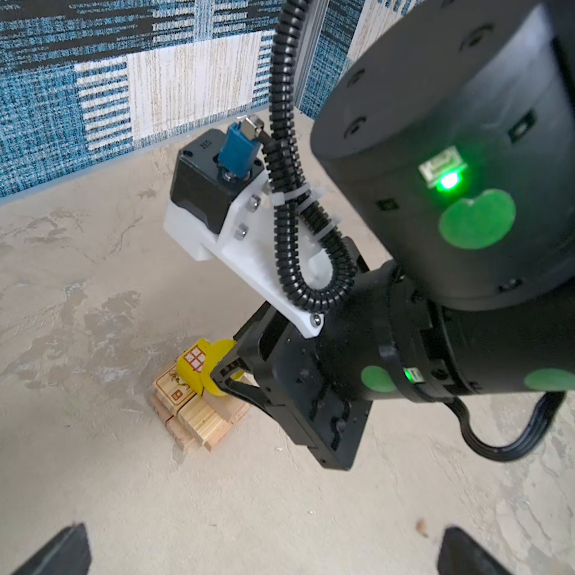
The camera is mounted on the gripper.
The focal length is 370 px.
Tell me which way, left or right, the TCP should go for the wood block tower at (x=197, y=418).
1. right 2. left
2
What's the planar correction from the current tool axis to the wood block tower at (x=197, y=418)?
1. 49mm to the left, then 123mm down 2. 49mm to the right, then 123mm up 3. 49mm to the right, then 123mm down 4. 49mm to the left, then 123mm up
1
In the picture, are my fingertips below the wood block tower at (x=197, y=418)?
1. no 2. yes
2
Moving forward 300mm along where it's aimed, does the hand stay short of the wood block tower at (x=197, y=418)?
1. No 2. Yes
1
